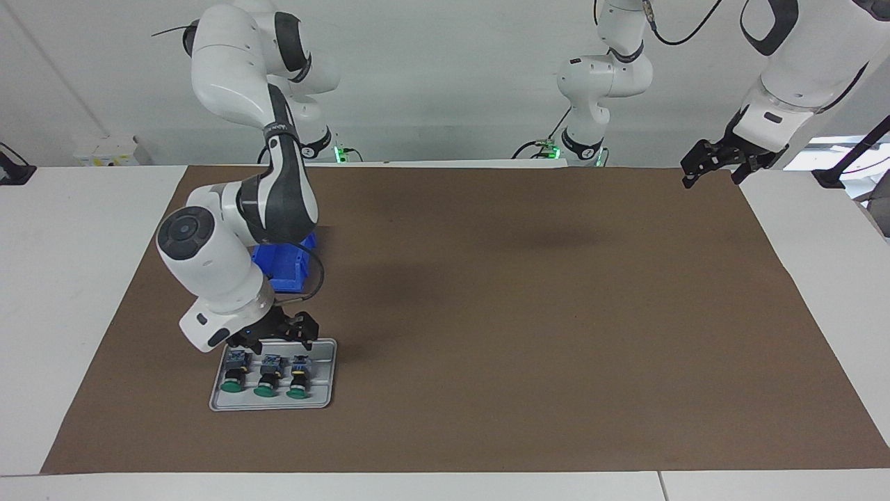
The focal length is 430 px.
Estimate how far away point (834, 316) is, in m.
0.994
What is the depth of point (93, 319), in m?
0.944
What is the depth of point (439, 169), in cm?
124.3
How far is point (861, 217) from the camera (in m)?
1.178
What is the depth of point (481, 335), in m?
0.944
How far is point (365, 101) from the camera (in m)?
1.766
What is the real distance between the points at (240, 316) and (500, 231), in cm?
68.4
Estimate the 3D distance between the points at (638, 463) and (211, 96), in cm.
95.9
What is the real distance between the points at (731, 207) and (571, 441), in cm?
82.0
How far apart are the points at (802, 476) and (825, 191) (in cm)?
85.8
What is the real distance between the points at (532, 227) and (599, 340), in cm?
33.5
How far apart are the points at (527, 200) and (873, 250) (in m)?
0.905
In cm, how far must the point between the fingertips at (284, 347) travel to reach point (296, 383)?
10.7
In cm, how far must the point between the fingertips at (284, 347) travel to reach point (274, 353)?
11.9
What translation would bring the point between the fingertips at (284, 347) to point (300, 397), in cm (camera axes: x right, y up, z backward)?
0.8, -11.2, -5.8
